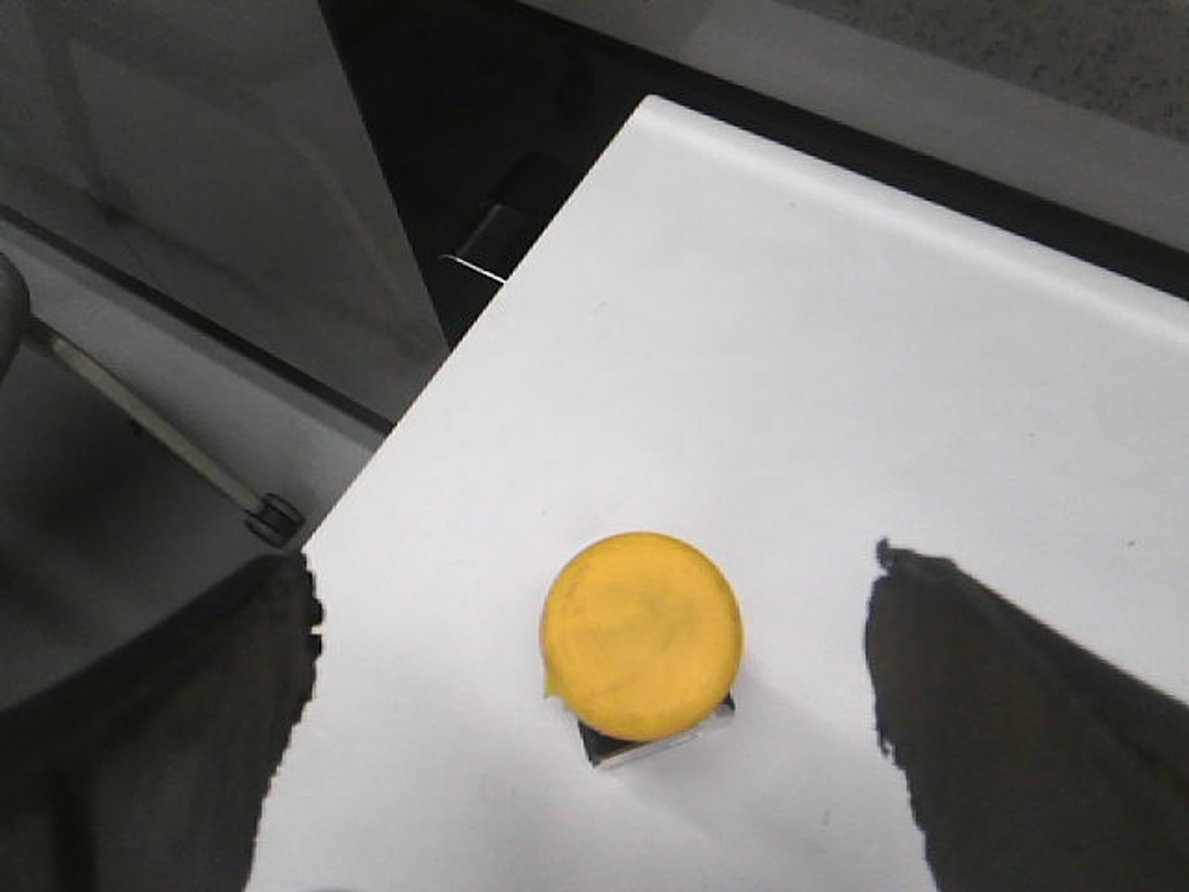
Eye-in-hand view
What distance separates the yellow button from the camera?
Options: 16.9 cm | 33.5 cm | 23.8 cm | 47.2 cm
=> 16.9 cm
will need to grip the yellow button, how wide is it
Options: 5.8 cm | 3.7 cm
=> 3.7 cm
